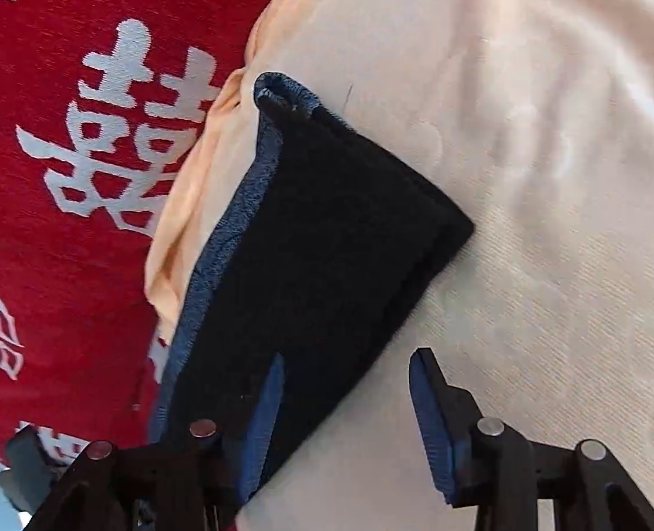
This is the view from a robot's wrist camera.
Query: How much more remote from the camera is point (305, 51) than point (461, 527)?
Result: Roughly 0.100 m
Query: between point (353, 264) and point (212, 135) which is further from camera
Result: Point (212, 135)
Query: Estimate how far from the lens point (250, 345) is.
Result: Roughly 0.215 m
Query: What depth does the camera see point (514, 136) at?
Result: Roughly 0.112 m
Query: Point (320, 46) closer than 0.1 m to the lens? Return a boolean.
Result: False
